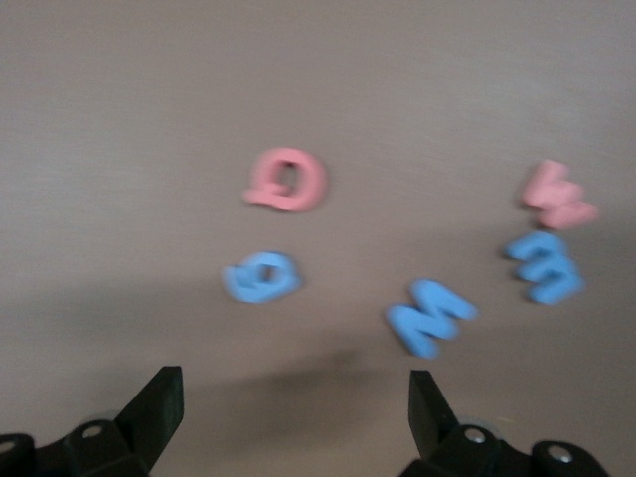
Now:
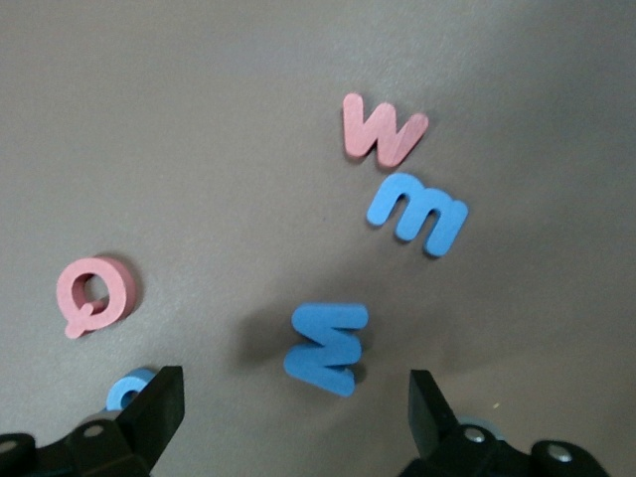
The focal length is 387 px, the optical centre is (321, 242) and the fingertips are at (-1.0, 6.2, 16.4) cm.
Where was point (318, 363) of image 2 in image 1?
[412, 324]
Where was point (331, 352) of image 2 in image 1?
[426, 321]
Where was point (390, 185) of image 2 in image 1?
[540, 238]
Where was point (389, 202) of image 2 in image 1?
[529, 248]
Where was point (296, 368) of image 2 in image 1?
[397, 318]
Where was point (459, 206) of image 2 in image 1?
[580, 281]
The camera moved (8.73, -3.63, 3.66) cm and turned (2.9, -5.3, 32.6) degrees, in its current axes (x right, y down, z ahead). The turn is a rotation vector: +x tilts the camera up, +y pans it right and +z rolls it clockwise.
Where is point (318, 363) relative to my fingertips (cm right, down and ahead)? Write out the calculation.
Same point in image 1: (412, 324)
Lens distortion: small
Without the rotation = (412, 324) rotated by (-2.9, 5.3, -32.6) degrees = (487, 272)
Shift in x = 487 - 318 = 169 px
Pixels from centre = 487 - 321 = 166 px
Depth = (focal length * move right - pixels from centre * move ahead) / shift = (387 * 8.73 - 166 * 3.66) / 169 = (3378.51 - 607.56) / 169 = 2770.95 / 169 = 16.4 cm
Right of the camera = (x - centre x) * depth / focal length = (318 - 321) * 16.4 / 387 = -0.1 cm
Down from the camera = (y - centre y) * depth / focal length = (363 - 242) * 16.4 / 387 = 5.1 cm
Offset = (right, down, depth) - fingertips = (-0.1, 5.1, 16.4) - (-1.0, 6.2, 16.4) = (0.9, -1.1, 0.0) cm
Between the fingers? maybe
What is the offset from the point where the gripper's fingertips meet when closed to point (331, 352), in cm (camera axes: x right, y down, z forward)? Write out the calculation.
Same point in image 1: (426, 321)
Lens distortion: small
Without the rotation = (426, 321) rotated by (-2.9, 5.3, -32.6) degrees = (498, 261)
Shift in x = 498 - 331 = 167 px
Pixels from centre = 498 - 321 = 177 px
Depth = (focal length * move right - pixels from centre * move ahead) / shift = (387 * 8.73 - 177 * 3.66) / 167 = (3378.51 - 647.82) / 167 = 2730.69 / 167 = 16.4 cm
Right of the camera = (x - centre x) * depth / focal length = (331 - 321) * 16.4 / 387 = 0.4 cm
Down from the camera = (y - centre y) * depth / focal length = (352 - 242) * 16.4 / 387 = 4.7 cm
Offset = (right, down, depth) - fingertips = (0.4, 4.7, 16.4) - (-1.0, 6.2, 16.4) = (1.4, -1.5, 0.0) cm
Between the fingers? maybe
